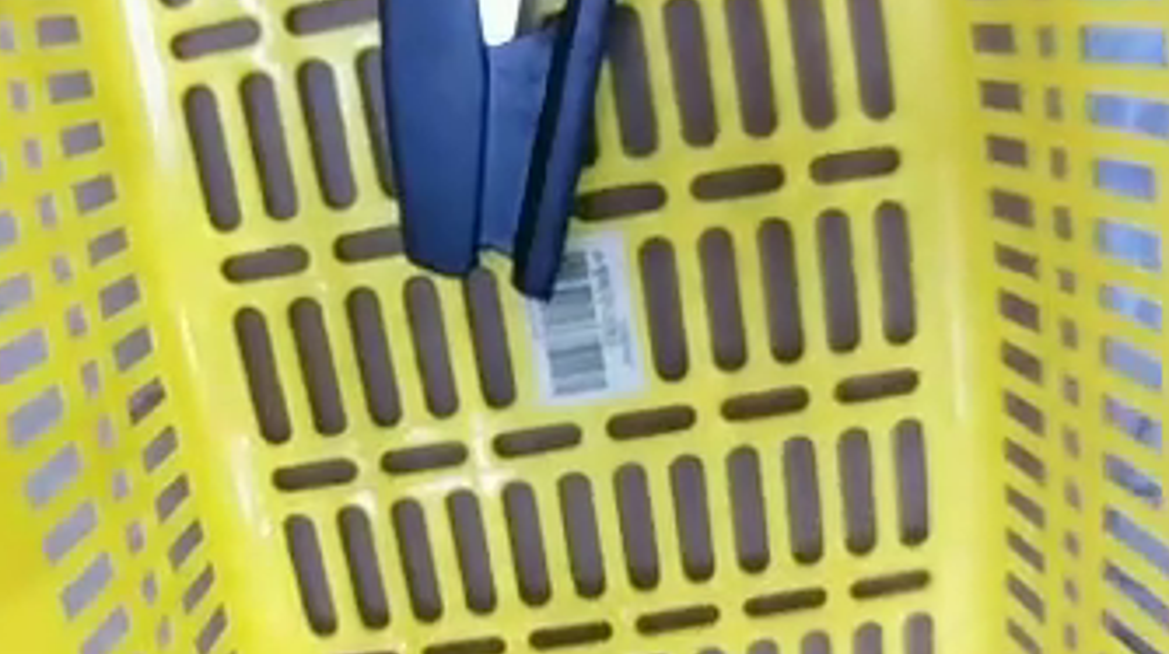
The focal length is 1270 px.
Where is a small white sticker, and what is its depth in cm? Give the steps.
Position in the image: (586, 330)
Edges: (534, 327), (630, 311)
Size in pixels = √((630 - 534)² + (327 - 311)²) = 97 px
Physical size ≈ 2.3 cm
Distance = focal length × physical size / size in pixels = 1270 × 2.3 / 97 = 30.1 cm
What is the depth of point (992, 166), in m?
0.255
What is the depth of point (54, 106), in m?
0.252
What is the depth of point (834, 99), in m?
0.271
